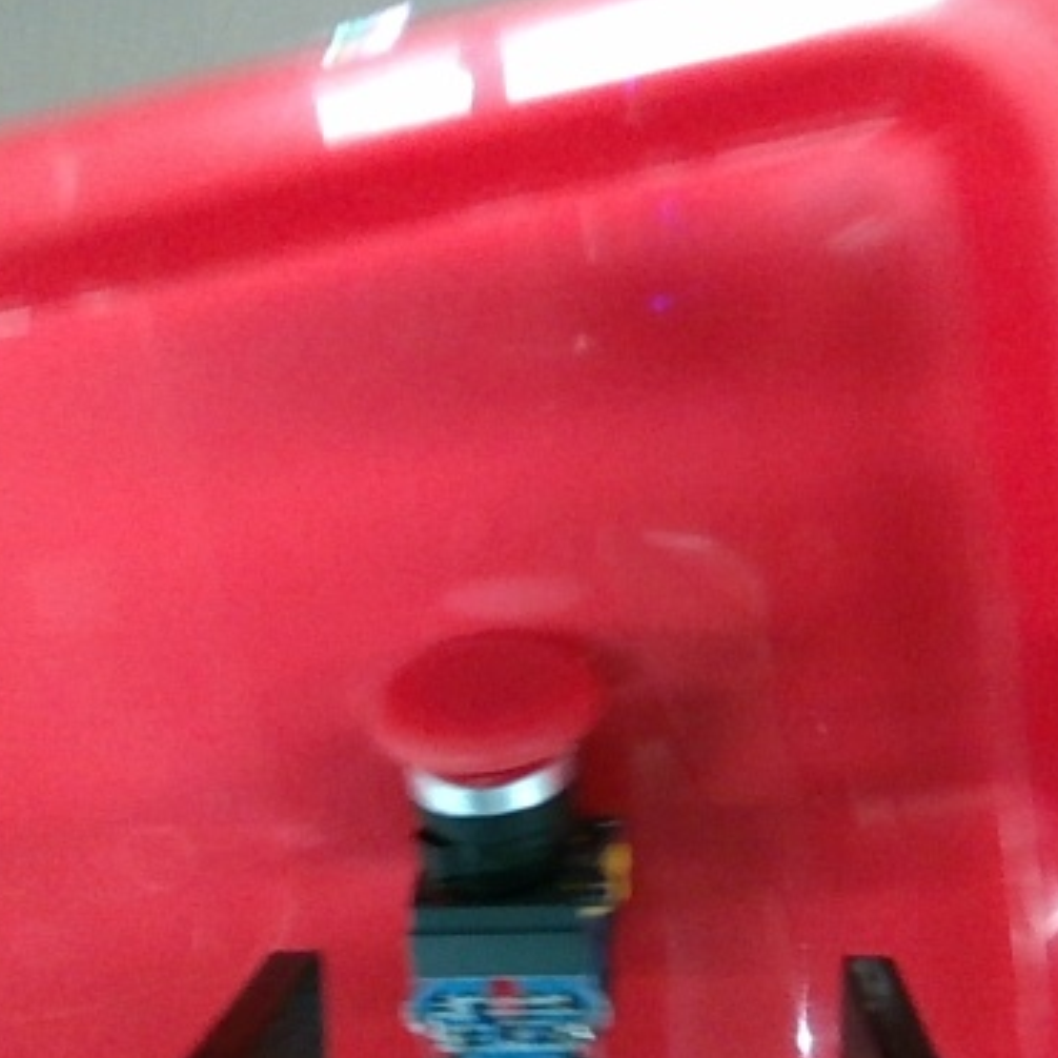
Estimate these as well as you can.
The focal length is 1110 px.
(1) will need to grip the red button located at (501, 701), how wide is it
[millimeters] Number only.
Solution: 41
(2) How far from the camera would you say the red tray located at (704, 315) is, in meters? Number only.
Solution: 0.190
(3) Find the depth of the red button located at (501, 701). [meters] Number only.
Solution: 0.203
